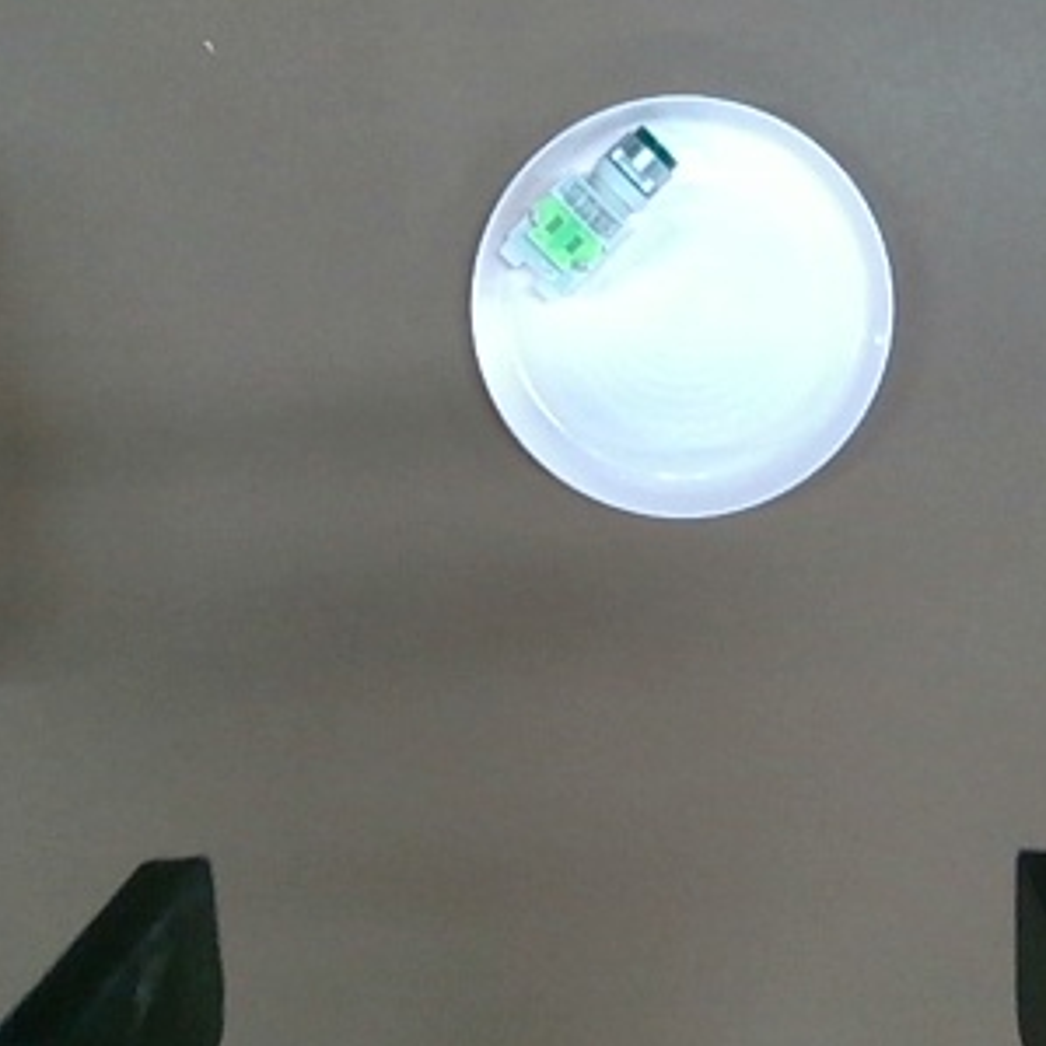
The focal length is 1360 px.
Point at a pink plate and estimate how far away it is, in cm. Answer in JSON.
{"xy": [750, 365], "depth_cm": 60.6}
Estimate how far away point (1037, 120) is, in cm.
59.5
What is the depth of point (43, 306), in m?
0.61
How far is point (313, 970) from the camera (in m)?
0.65
